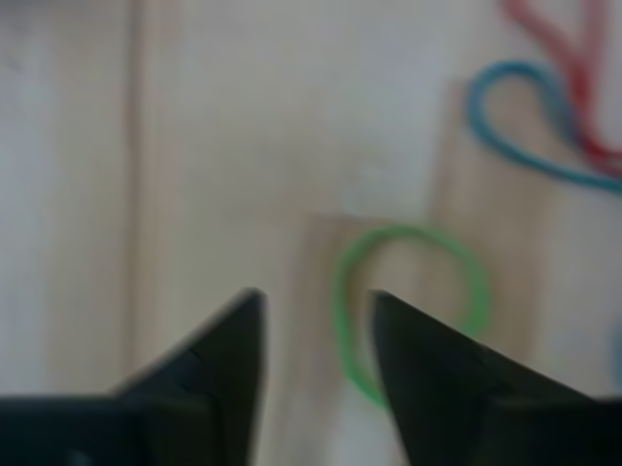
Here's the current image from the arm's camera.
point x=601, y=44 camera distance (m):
0.138
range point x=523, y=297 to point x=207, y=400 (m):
0.128
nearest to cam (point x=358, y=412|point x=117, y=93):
point x=117, y=93
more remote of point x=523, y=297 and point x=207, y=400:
point x=523, y=297
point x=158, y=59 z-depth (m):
0.132
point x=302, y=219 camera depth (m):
0.142
